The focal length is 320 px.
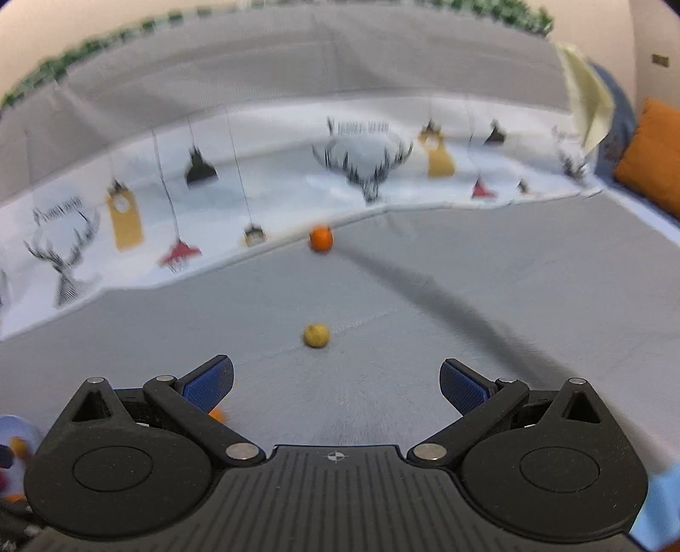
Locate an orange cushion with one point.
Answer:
[655,156]

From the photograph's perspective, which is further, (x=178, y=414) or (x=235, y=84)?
(x=235, y=84)

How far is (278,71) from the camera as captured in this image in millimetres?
458

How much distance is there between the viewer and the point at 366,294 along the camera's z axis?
1.238 feet

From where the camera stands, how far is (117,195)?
1.506 feet

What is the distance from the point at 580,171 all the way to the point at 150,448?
0.974 metres

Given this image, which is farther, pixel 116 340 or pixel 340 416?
pixel 116 340

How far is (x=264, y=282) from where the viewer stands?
0.415 meters

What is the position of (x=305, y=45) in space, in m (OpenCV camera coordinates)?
(-0.057, -0.429, 0.450)

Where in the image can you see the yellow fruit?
(316, 335)

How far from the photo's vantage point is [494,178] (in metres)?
0.619

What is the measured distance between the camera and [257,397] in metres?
0.273

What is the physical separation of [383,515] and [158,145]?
0.583 m

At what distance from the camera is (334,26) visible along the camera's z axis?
447mm

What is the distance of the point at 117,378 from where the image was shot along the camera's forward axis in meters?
0.289

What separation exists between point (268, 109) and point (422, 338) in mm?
438

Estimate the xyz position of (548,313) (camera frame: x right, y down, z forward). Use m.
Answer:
(0.246, 0.033, 0.311)

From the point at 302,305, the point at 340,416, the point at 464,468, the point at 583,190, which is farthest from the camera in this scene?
the point at 583,190

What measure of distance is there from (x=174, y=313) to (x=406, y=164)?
0.471 m
